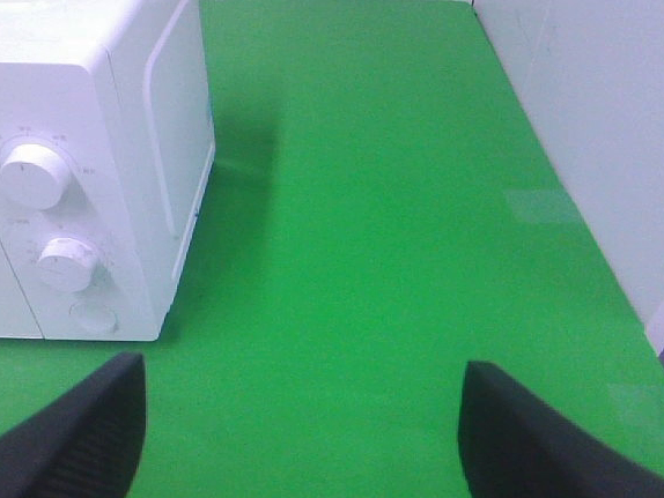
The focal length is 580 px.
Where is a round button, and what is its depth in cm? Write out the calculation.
Position in the image: (35, 176)
Endpoints: (19, 202), (51, 149)
Span in the image = sqrt((51 - 19)^2 + (202 - 149)^2) = 62 px
Actual span ≈ 3.9 cm
Distance = focal length * actual span / span in the image = 580 * 3.9 / 62 = 36.5 cm
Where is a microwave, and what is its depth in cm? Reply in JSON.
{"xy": [75, 126], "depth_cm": 33.2}
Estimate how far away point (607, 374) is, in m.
0.471
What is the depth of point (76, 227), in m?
0.381
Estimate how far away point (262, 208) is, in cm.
60.5
